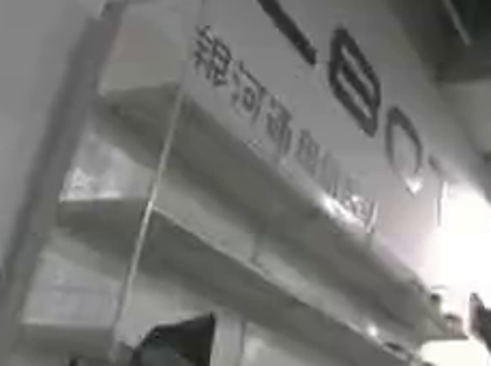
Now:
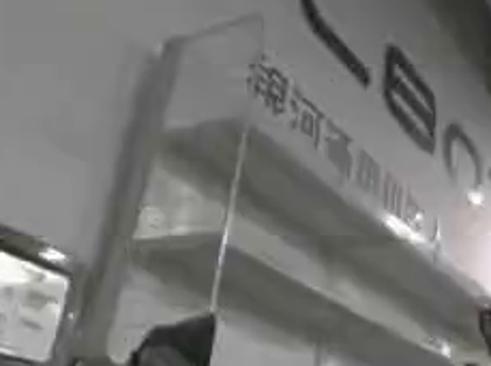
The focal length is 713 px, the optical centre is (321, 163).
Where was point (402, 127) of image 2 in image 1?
[345, 109]
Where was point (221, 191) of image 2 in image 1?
[152, 158]
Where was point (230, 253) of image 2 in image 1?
[156, 221]
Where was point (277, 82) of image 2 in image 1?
[221, 54]
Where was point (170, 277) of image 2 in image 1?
[92, 241]
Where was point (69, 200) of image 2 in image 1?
out of view
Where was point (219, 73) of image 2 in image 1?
[158, 40]
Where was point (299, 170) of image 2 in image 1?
[233, 143]
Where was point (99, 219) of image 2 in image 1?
[25, 178]
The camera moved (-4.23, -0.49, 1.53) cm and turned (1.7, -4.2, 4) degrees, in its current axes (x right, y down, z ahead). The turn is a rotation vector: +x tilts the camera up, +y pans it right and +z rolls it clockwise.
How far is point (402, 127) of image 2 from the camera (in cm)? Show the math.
Match in image 1: (345, 109)
Lens distortion: small
Corrected for the turn = (345, 109) rotated by (-1.7, 4.2, -4) degrees = (394, 127)
Shift in x = 394 − 402 = -8 px, too small to triangulate
Estimated depth ≈ 355.2 cm
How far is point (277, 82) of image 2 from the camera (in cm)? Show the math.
Match in image 1: (221, 54)
Lens distortion: small
Corrected for the turn = (221, 54) rotated by (-1.7, 4.2, -4) degrees = (268, 82)
Shift in x = 268 − 277 = -9 px, too small to triangulate
Estimated depth ≈ 266.4 cm
